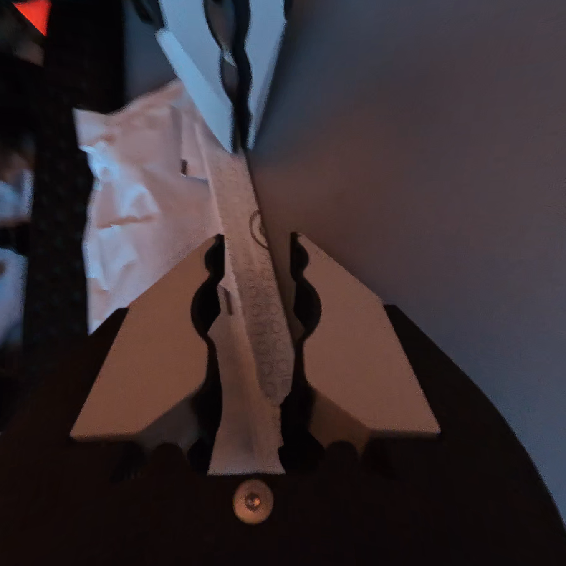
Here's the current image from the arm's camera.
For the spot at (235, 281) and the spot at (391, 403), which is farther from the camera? The spot at (235, 281).
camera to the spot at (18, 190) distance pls 291 mm.
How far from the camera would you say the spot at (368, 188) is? 159 mm.
